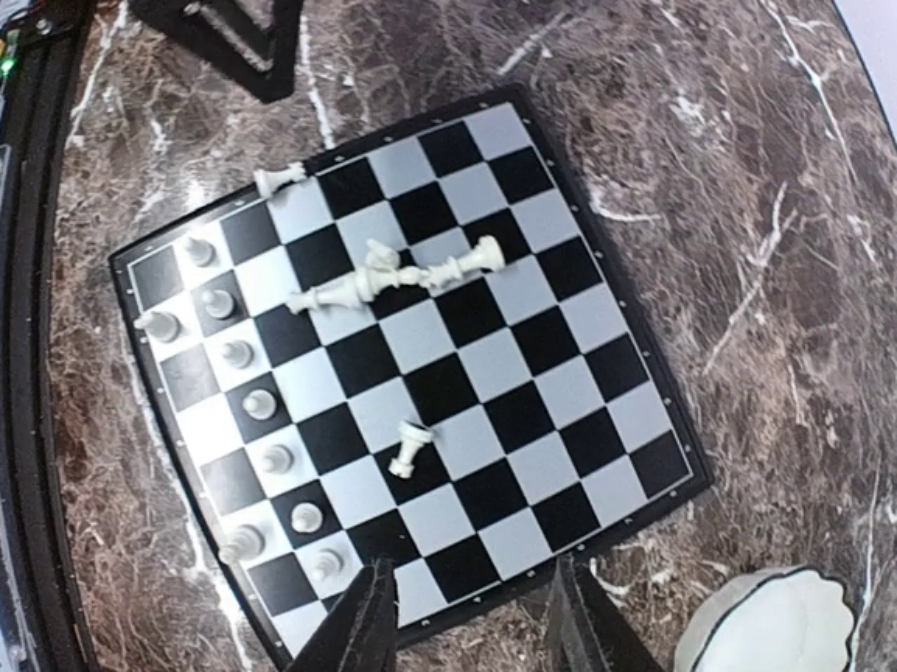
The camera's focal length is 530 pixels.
The three-part move needed to put the fingertips on the white scalloped bowl at (x=771, y=632) is 21 cm to the right, 23 cm down and 10 cm forward.
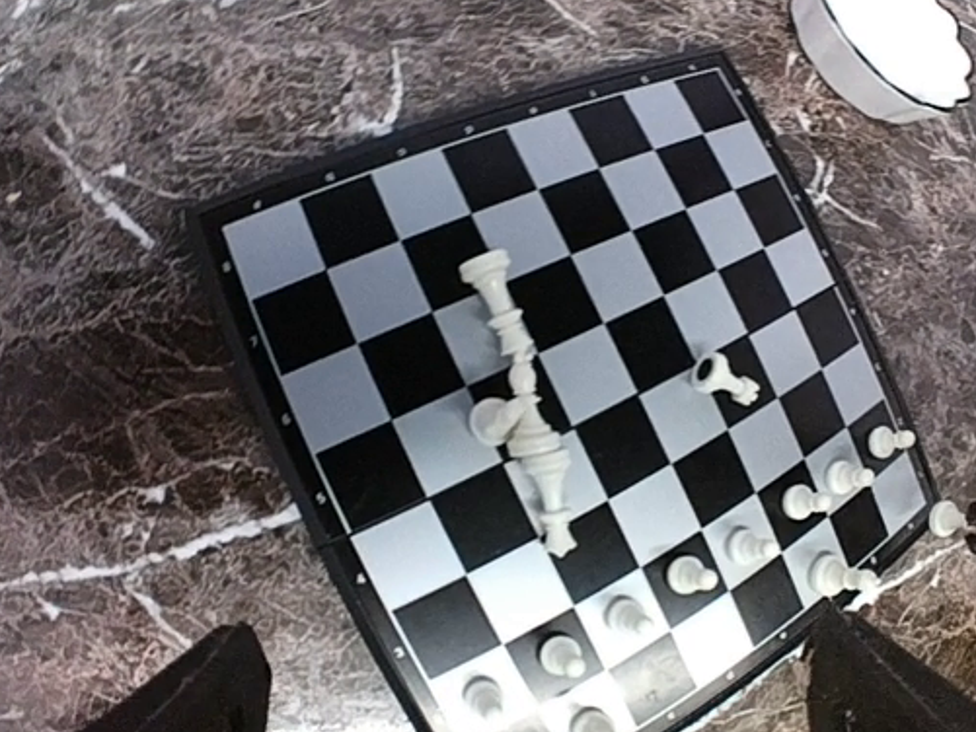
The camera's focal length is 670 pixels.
The three-part move needed to put the fingertips on the board at (x=641, y=197) is 5 cm to the right, 1 cm up and 23 cm forward.
